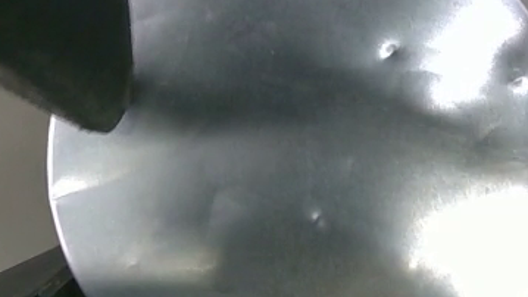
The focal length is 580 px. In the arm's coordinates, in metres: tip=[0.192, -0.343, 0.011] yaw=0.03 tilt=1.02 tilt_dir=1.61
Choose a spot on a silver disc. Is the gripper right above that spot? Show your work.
Silver disc: at (316, 218)
Going straight down, the gripper lands at: (306, 213)
Error right in the image ≈ 0.003 m
Error up in the image ≈ -0.002 m
Image right, in the arm's axes = (cos(yaw), sin(yaw)) = (cos(0.03), sin(0.03)) = (1.000, 0.030)
Image up, in the arm's axes = (-sin(yaw), cos(yaw)) = (-0.030, 1.000)
Move = error right · image right + error up · image up = 0.003 · (1.000, 0.030) + (-0.002) · (-0.030, 1.000) = (0.003, -0.002) m
Goal = tip + move = (0.192, -0.343) + (0.003, -0.002) = (0.195, -0.345) m
Length of the move = √(0.003² + (-0.002)²) = 0.004 m
Lined up (within 0.02 m)? 0.004 < 0.02, so yes
